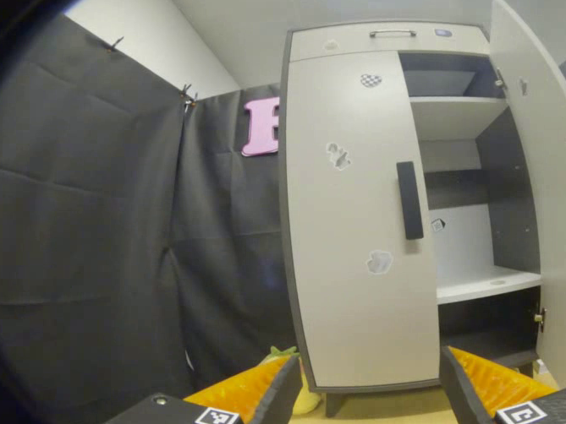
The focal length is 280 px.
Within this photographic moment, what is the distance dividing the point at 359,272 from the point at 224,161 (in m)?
0.887

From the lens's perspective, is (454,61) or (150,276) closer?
(454,61)

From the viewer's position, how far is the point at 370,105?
0.474 metres

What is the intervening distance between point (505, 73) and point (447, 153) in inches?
12.23

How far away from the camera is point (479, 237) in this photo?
0.581 m

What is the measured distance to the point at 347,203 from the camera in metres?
0.463

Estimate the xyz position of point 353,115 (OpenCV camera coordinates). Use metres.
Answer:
(0.124, -0.214, 0.481)

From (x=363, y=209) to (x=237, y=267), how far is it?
743 millimetres

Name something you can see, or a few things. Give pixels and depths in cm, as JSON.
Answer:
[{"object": "pale grey double-door shoe cabinet", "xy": [368, 209], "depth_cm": 45.2}, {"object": "dark vertical handle", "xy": [410, 200], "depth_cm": 41.6}]

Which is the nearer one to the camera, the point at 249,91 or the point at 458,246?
the point at 458,246

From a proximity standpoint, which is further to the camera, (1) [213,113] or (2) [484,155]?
(1) [213,113]

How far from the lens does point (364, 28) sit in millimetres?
511

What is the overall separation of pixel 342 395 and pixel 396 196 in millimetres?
617

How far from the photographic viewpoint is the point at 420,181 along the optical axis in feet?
1.404

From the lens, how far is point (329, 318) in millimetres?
451

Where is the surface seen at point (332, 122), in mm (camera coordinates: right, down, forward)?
(87, -195, 489)

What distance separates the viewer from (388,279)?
0.427 m

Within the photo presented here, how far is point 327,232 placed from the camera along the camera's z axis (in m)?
0.467
